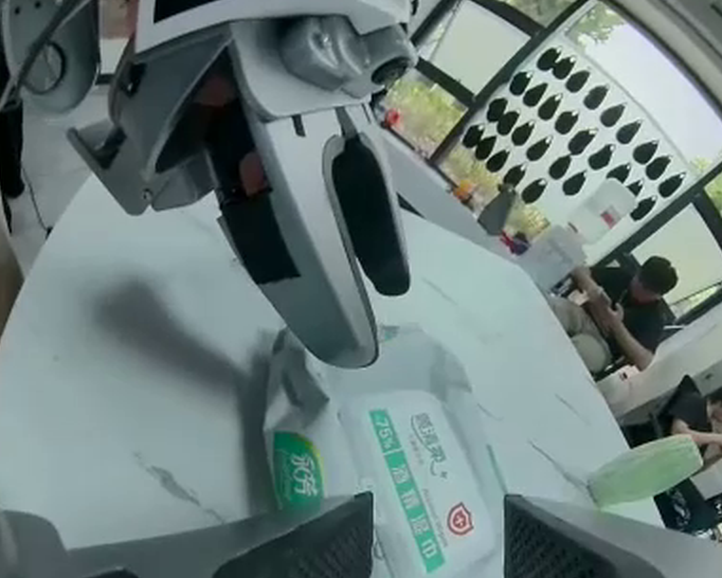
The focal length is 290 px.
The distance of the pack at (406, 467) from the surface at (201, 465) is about 3.7 inches.
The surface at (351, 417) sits 5.0 inches from the camera.
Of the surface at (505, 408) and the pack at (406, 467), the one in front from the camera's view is the pack at (406, 467).
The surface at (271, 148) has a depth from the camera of 4.0 inches.
